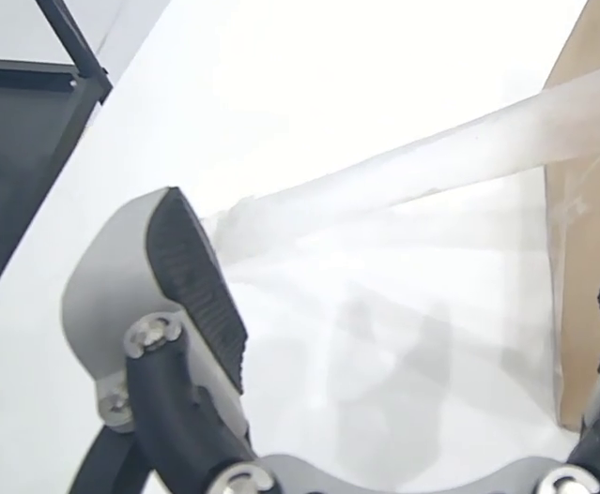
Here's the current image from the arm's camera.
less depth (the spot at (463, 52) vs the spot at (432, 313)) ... The spot at (432, 313).
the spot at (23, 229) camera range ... 21.3 inches.
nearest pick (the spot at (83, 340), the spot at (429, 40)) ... The spot at (83, 340).
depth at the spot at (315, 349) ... 9.8 inches.
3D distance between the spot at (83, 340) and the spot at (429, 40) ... 13.4 inches.
